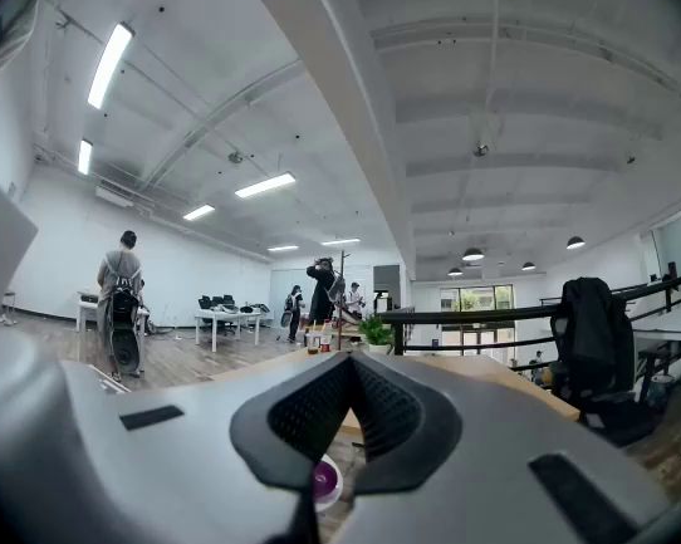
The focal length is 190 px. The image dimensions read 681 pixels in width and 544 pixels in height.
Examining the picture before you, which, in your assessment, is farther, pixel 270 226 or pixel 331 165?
pixel 270 226

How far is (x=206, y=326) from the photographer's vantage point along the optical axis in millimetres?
4969

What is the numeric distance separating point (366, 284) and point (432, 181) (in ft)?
11.825

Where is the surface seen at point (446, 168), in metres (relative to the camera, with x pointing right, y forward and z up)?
(2.034, 3.041, 1.968)

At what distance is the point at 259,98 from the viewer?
5.539 feet

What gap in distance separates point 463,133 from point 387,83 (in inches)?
58.71

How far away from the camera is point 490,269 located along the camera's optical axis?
18.290ft

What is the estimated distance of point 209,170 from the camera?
10.656ft

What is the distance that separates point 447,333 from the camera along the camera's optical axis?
696.8cm

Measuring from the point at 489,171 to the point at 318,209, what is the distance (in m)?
4.137

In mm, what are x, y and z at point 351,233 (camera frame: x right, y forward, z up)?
(355, 6267, 1307)

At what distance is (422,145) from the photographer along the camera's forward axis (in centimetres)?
258.8

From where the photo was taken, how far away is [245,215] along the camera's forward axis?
531.6 cm

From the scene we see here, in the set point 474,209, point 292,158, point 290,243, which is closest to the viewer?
point 292,158

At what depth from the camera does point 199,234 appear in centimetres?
489.1

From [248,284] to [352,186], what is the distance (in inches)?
200.39

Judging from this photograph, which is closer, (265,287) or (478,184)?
(478,184)

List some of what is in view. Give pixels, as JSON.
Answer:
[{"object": "eggplant", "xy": [324, 479]}]
